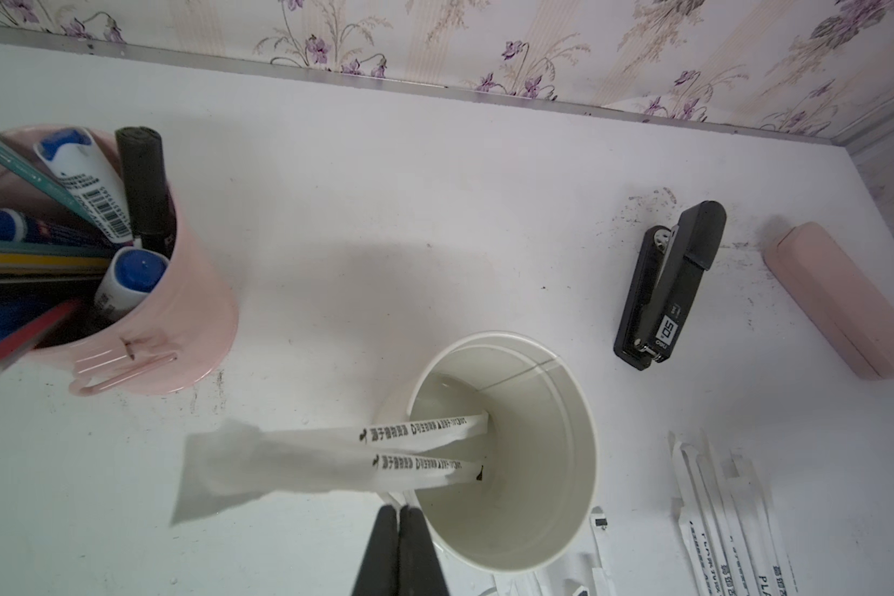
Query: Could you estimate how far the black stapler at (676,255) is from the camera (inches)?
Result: 12.5 inches
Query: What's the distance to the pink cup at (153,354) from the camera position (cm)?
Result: 16.6 centimetres
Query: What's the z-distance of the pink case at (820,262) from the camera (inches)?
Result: 15.0 inches
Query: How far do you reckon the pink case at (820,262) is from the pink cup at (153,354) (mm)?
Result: 593 millimetres
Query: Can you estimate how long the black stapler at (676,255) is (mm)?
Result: 148 millimetres
